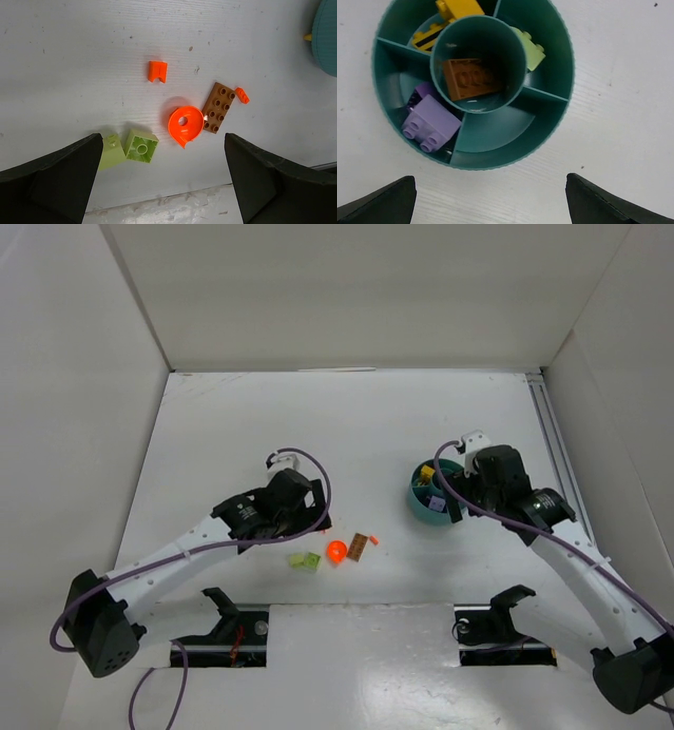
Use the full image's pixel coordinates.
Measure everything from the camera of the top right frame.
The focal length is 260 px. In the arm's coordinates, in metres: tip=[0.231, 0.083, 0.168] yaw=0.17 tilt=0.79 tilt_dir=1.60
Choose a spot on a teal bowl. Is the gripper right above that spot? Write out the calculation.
Teal bowl: pixel (486, 163)
Spot straight below the gripper: (483, 163)
Gap right in the image ≈ 0.003 m
Gap up in the image ≈ -0.001 m
Image right, in the arm's axes = (cos(yaw), sin(yaw)) = (cos(0.17), sin(0.17)) = (0.986, 0.169)
Image up, in the arm's axes = (-sin(yaw), cos(yaw)) = (-0.169, 0.986)
Move = gap right · image right + gap up · image up = 0.003 · (0.986, 0.169) + (-0.001) · (-0.169, 0.986) = (0.003, 0.000) m
New position = tip + move = (0.231, 0.083) + (0.003, 0.000) = (0.234, 0.083) m
Distance to move = √(0.003² + 0.000²) = 0.003 m
Lined up (within 0.02 m)? 0.003 < 0.02, so yes
